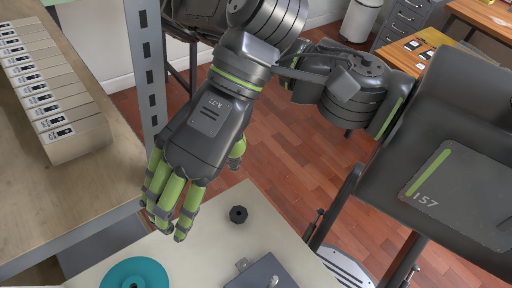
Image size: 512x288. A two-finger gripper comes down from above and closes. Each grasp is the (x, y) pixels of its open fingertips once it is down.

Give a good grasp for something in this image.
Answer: [[223, 214], [251, 220]]

